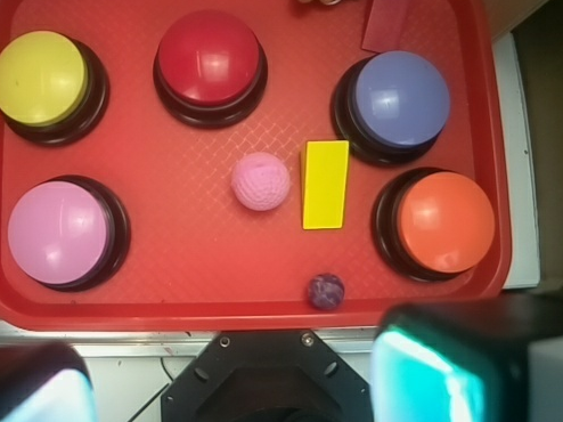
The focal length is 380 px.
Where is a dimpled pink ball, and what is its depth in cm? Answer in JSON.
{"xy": [262, 183], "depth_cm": 25.0}
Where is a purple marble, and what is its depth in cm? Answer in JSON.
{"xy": [326, 290], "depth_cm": 26.3}
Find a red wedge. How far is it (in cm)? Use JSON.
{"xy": [388, 11], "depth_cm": 29.1}
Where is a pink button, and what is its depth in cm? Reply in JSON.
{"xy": [60, 233], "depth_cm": 24.4}
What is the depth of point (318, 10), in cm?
29.6
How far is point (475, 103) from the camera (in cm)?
29.0
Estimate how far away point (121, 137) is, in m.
0.283
